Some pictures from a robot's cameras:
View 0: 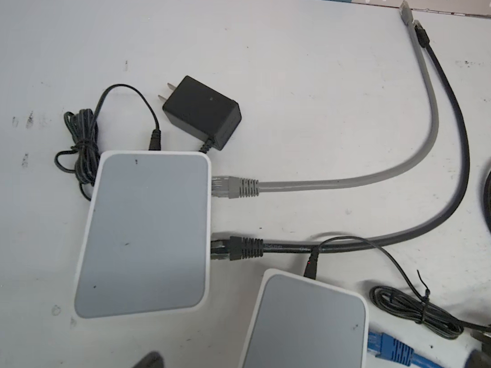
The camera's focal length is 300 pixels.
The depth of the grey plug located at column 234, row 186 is 22.7 centimetres.
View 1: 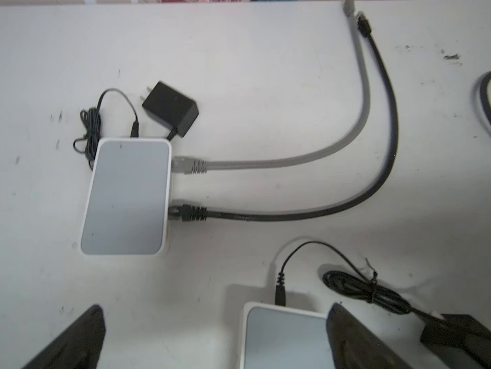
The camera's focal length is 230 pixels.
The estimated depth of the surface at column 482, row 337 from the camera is 17.8 centimetres.
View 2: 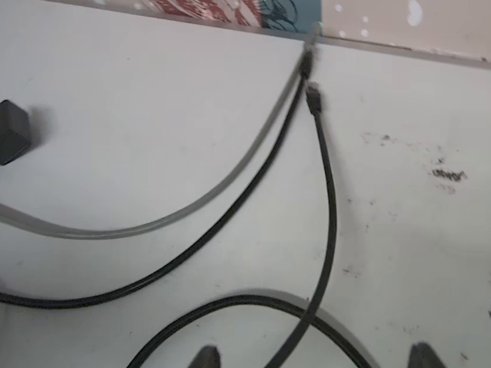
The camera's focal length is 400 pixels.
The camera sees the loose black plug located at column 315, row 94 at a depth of 38.6 centimetres.
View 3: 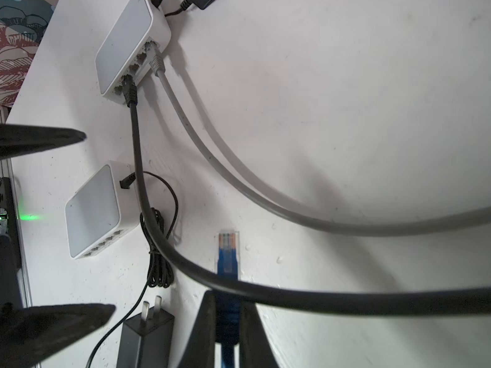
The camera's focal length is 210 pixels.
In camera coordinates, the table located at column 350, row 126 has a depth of 13.4 centimetres.
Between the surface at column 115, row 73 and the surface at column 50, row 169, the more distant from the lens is the surface at column 50, row 169.
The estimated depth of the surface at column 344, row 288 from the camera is 12.9 centimetres.
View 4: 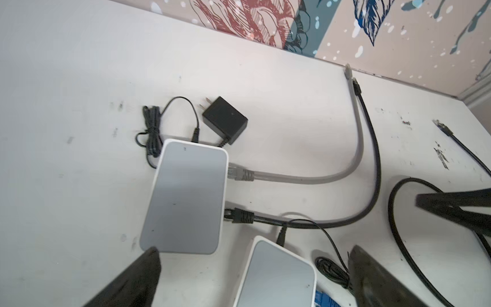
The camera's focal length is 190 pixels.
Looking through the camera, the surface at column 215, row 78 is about 31.2 centimetres away.
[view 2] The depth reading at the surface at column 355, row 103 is 37.5 centimetres.
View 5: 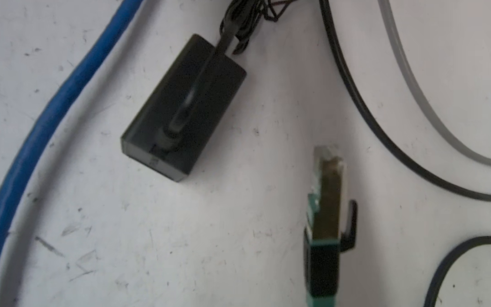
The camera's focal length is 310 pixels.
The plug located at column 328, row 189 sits 7.5 centimetres from the camera.
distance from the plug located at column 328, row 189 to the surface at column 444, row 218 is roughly 19.1 centimetres
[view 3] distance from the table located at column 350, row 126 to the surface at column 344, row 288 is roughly 9.1 centimetres
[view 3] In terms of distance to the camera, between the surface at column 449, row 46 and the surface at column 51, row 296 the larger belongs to the surface at column 51, row 296.
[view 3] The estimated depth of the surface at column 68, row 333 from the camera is 10.0 centimetres.
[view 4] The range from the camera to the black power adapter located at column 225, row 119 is 24.2 centimetres.
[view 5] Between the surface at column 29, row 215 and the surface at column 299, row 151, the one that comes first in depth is the surface at column 29, row 215.
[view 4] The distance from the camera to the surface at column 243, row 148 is 26.1 centimetres.
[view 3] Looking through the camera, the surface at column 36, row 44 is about 44.2 centimetres away.
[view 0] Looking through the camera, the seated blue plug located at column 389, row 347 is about 17.1 centimetres away.
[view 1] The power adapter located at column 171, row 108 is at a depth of 23.1 centimetres.
